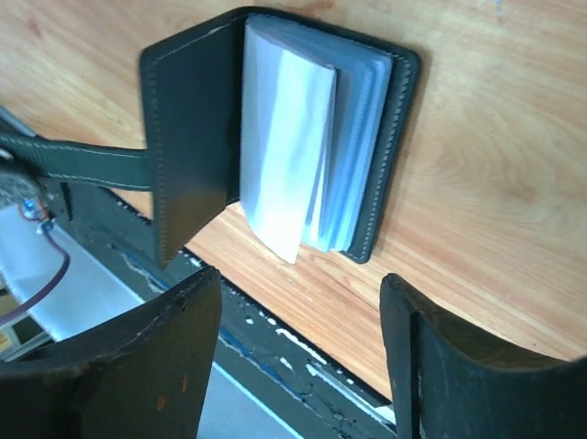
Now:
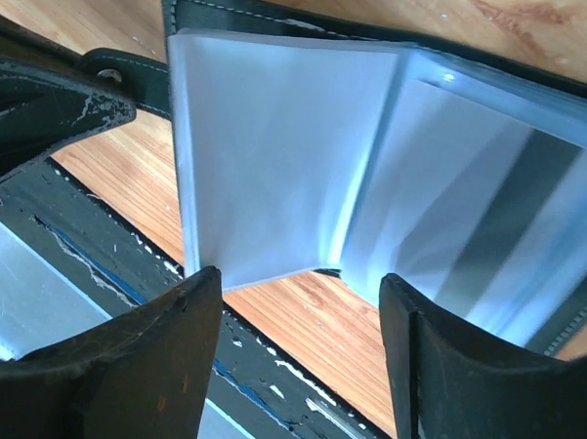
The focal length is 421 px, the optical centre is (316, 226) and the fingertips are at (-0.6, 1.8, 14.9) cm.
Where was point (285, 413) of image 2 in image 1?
[297, 385]
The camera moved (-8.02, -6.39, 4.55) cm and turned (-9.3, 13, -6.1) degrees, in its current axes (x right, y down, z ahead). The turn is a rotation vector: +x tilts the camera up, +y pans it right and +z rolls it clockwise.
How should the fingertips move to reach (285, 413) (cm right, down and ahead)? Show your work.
Same point in image 1: (297, 385)
Lens distortion: small
With the camera's turn undone = (297, 385) rotated by (9.3, -13, 6.1) degrees = (188, 307)
Shift in y = 307 - 413 = -106 px
Pixels from centre = 307 - 226 = 81 px
Depth = (focal length * move down - pixels from centre * move ahead) / shift = (421 * (-6.39) - 81 * 4.55) / (-106) = (-2690.19 - 368.55) / (-106) = -3058.74 / (-106) = 28.9 cm
Right of the camera = (x - centre x) * depth / focal length = (285 - 316) * 28.9 / 421 = -2.1 cm
Down from the camera = (y - centre y) * depth / focal length = (413 - 226) * 28.9 / 421 = 12.8 cm
Offset = (right, down, depth) - fingertips = (-2.1, 12.8, 28.9) - (-0.6, 1.8, 14.9) = (-1.5, 11.0, 14.0) cm
Is that point where the fingertips would close? no
